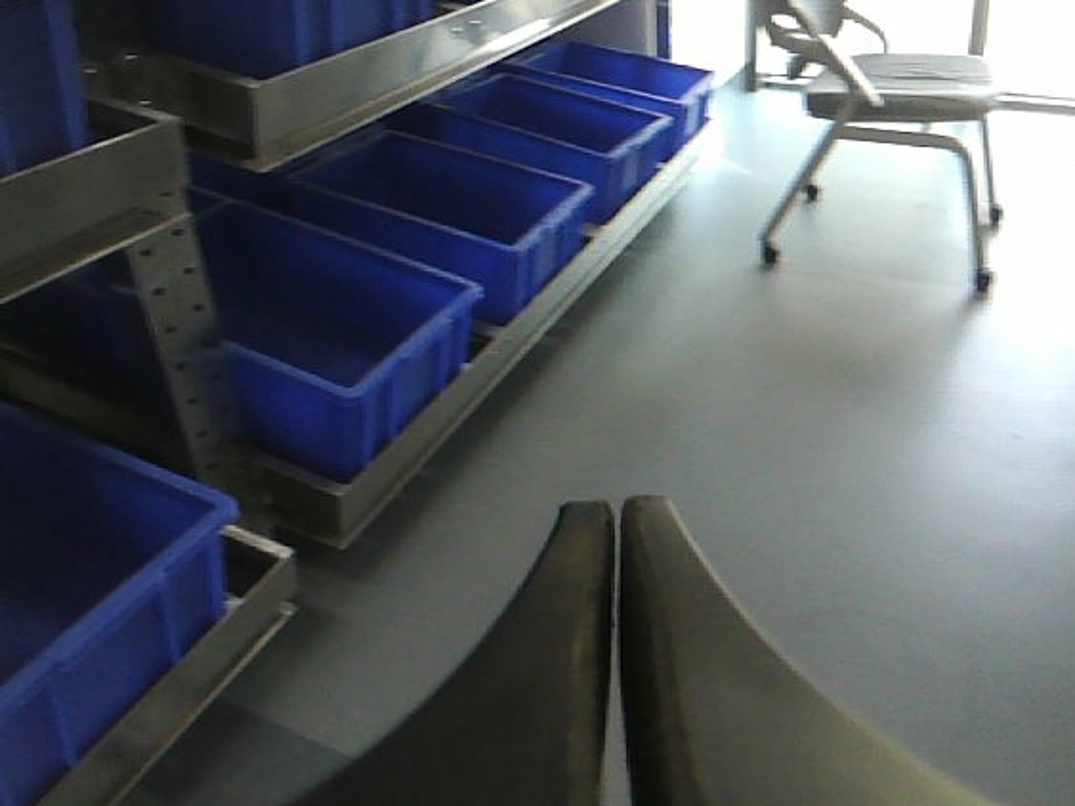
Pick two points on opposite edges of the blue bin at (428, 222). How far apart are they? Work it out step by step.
True span: about 53.1 cm
Edges: (293, 185), (567, 260)
Apparent span = sqrt((567 - 293)^2 + (260 - 185)^2) = 284 px
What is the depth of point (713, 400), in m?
1.889
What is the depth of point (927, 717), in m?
1.221
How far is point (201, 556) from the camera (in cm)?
101.4
